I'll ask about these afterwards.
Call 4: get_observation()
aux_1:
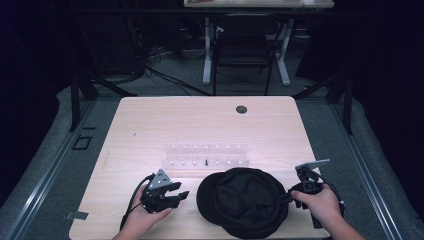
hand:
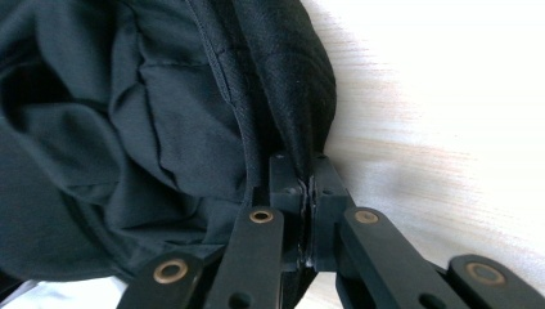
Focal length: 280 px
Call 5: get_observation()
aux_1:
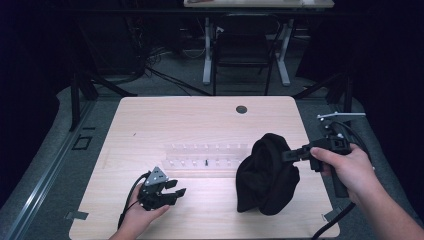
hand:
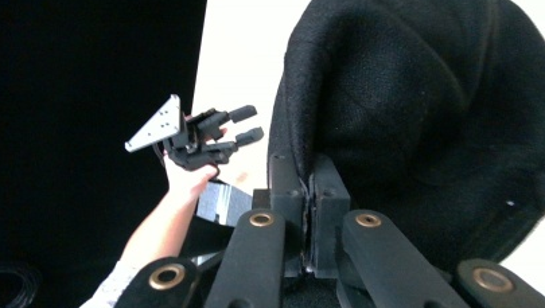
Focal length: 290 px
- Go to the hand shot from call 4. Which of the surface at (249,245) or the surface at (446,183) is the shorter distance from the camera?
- The surface at (249,245)
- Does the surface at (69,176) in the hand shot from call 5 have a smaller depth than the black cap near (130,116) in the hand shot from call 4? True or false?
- False
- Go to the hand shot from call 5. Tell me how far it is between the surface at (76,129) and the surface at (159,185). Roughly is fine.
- 407 mm
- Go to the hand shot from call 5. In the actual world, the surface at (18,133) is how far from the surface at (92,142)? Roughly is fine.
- 213 mm
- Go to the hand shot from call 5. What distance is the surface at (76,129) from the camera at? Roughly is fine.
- 1047 mm
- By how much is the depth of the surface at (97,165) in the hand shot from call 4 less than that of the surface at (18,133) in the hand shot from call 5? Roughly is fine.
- 786 mm
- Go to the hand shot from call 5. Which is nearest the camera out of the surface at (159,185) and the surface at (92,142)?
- The surface at (92,142)
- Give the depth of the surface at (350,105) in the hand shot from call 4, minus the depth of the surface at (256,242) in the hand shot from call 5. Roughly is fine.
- 61 mm
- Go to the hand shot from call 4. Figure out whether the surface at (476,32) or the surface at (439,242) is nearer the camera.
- The surface at (476,32)
